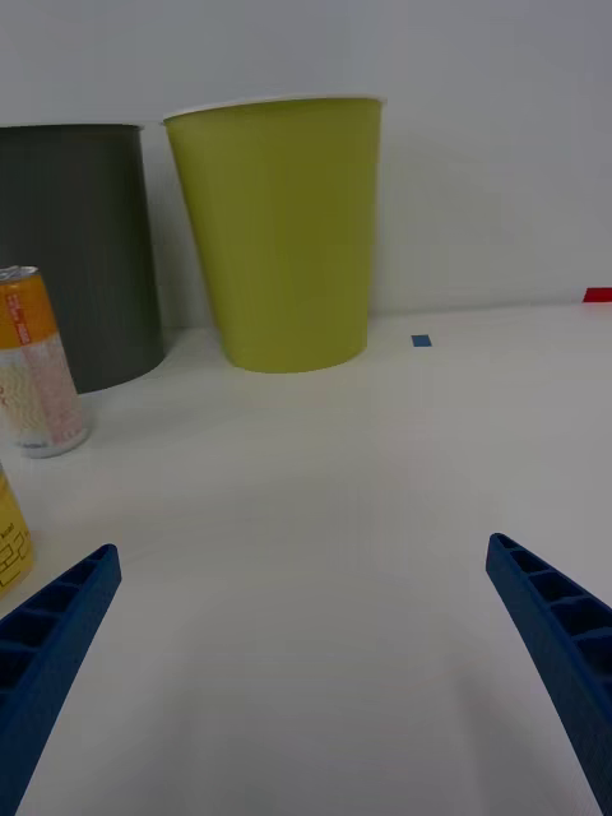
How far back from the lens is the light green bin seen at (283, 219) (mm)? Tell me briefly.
The distance between the lens and the light green bin seen at (283, 219) is 422 mm.
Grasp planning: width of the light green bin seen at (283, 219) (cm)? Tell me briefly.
The breadth of the light green bin seen at (283, 219) is about 16.8 cm.
